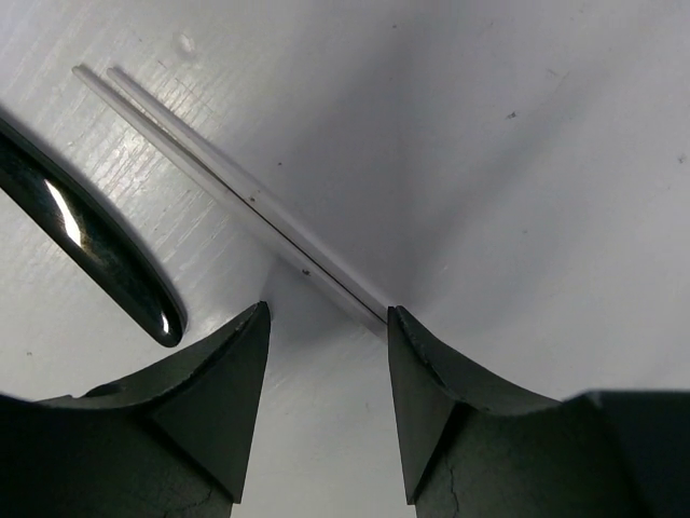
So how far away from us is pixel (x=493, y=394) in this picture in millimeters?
Approximately 72 mm
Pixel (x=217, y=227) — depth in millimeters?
Approximately 135 mm
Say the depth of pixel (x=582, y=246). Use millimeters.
Approximately 155 mm
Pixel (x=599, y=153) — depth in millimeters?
Approximately 140 mm
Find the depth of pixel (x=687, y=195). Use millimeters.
Approximately 151 mm
